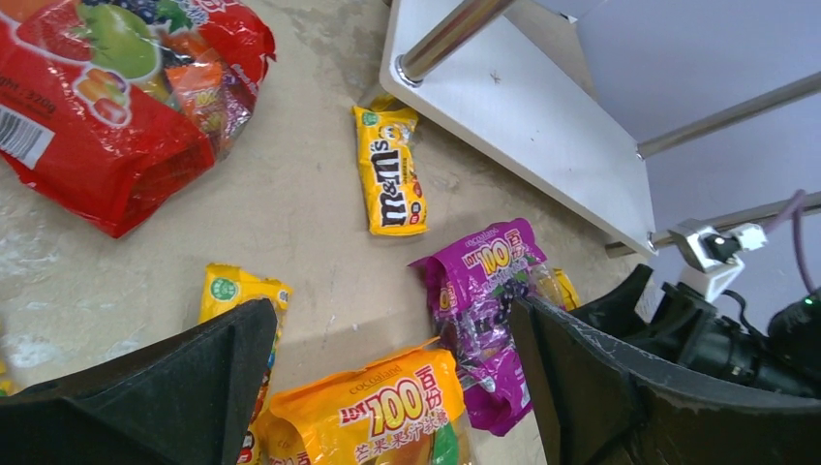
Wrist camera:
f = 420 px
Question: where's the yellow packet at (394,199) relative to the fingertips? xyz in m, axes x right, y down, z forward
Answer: (-0.012, -0.058, 0.218)

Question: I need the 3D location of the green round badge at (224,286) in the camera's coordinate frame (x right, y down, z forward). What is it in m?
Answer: (-0.118, 0.031, 0.255)

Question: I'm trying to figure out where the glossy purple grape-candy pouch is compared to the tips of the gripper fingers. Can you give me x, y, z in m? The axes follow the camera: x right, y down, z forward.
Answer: (0.061, 0.005, 0.212)

